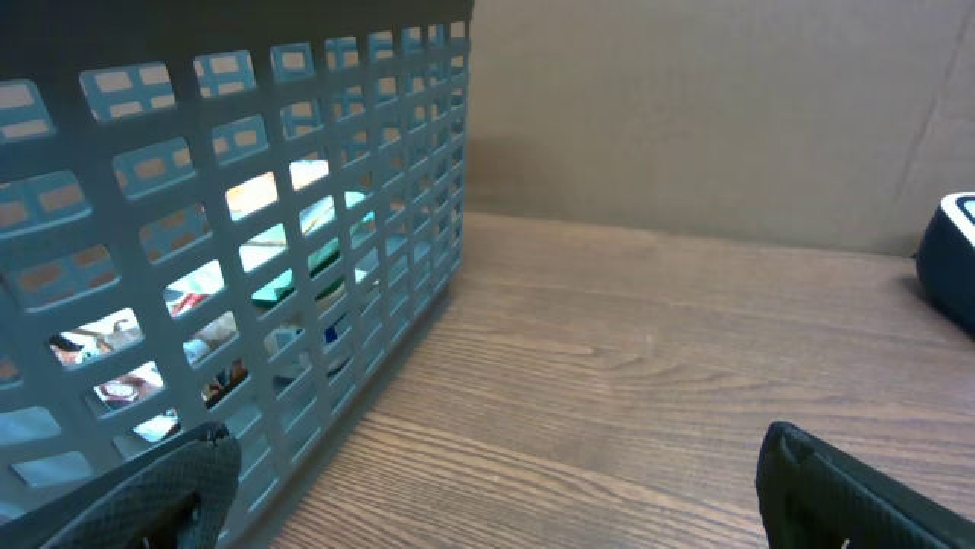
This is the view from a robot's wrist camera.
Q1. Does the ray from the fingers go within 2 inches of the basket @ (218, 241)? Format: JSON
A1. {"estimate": false}

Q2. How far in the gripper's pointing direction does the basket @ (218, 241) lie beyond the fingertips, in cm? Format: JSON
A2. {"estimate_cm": 10.4}

